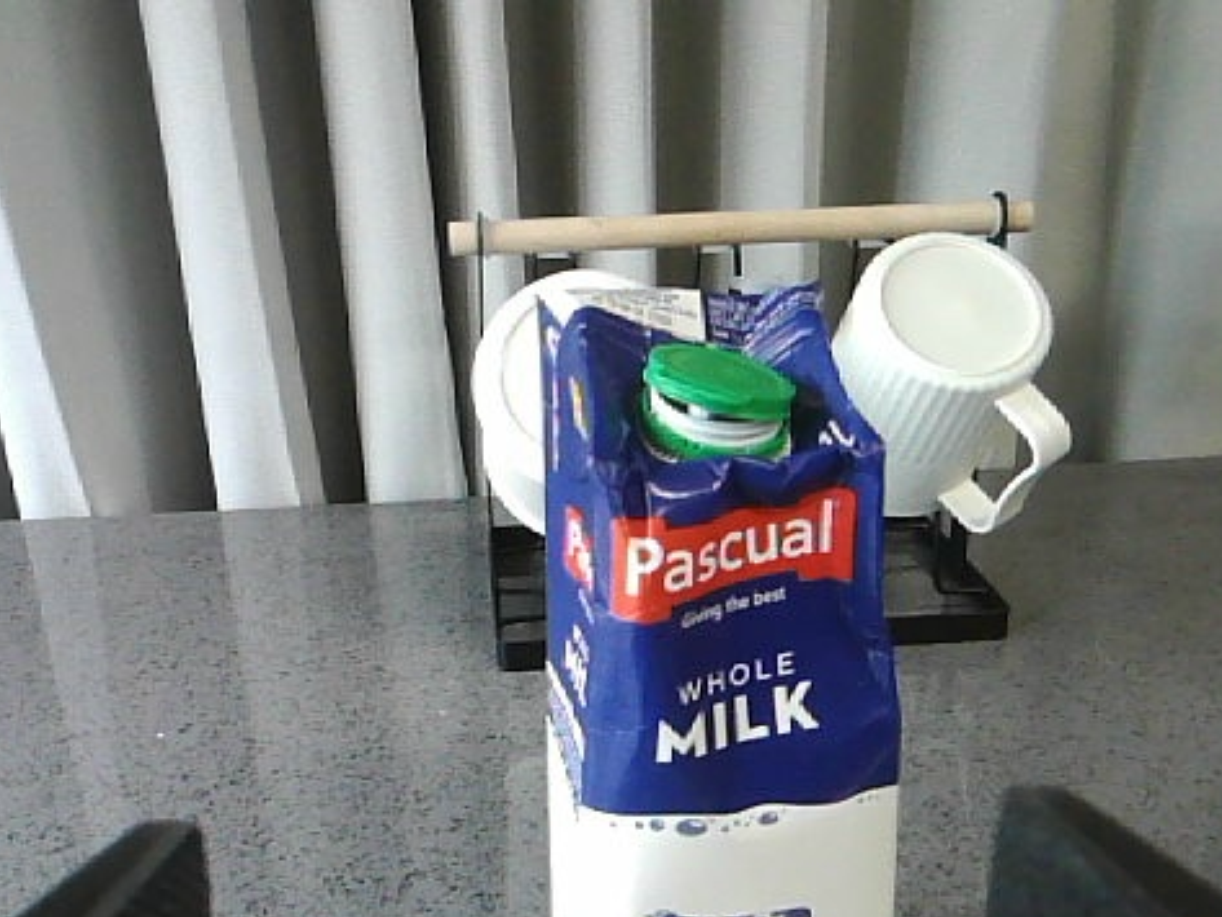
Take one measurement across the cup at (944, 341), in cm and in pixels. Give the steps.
Actual span ≈ 11.9 cm
Endpoints: (911, 239), (1003, 521)
Span in the image = sqrt((1003 - 911)^2 + (521 - 239)^2) = 297 px
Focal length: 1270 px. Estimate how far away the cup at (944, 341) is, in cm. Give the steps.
Distance = focal length * actual span / span in the image = 1270 * 11.9 / 297 = 50.9 cm
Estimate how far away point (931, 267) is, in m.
0.49
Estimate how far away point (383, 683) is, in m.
0.53
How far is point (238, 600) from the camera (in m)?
0.61
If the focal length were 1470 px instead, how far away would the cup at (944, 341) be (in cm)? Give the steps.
Distance = focal length * actual span / span in the image = 1470 * 11.9 / 297 = 58.9 cm
